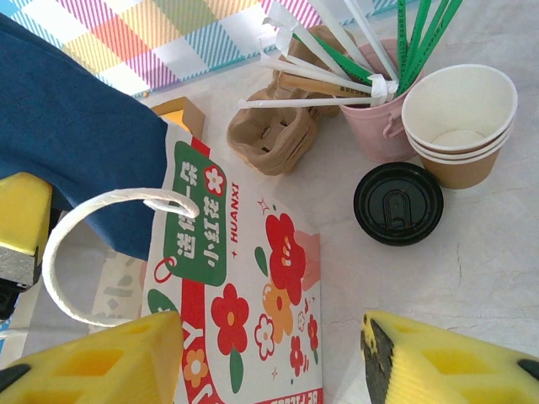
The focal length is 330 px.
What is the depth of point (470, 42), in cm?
43.5
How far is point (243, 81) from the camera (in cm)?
63.2
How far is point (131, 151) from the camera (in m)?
0.197
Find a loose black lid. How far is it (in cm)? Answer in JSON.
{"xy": [397, 203], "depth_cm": 36.7}
